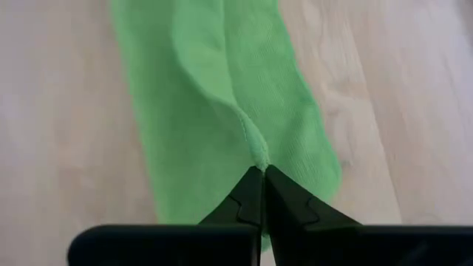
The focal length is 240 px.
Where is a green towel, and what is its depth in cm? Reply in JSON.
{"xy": [188, 55], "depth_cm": 21.0}
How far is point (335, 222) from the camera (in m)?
0.058
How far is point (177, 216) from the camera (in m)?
0.191
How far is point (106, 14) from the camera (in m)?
0.213
